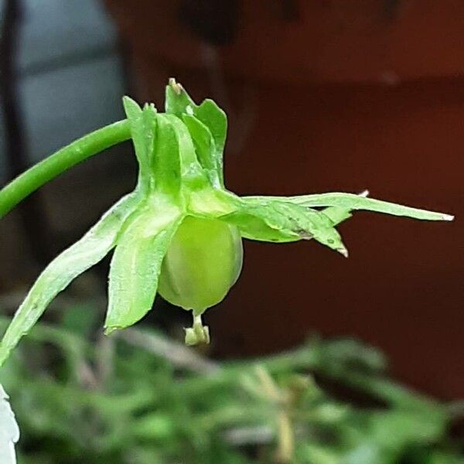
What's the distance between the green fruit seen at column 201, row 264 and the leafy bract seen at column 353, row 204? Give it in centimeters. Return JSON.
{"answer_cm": 1.3}
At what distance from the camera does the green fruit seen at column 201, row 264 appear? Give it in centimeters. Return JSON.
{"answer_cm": 13.0}
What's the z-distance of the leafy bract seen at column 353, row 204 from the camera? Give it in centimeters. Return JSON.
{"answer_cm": 12.9}
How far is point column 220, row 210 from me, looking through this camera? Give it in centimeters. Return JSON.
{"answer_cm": 13.1}
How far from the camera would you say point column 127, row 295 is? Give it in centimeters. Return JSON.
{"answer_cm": 12.3}
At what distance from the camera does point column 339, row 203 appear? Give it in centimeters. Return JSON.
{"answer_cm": 13.0}
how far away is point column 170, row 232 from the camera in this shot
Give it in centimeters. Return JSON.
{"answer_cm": 13.0}
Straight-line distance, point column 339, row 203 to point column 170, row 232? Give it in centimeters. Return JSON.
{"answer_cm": 1.3}
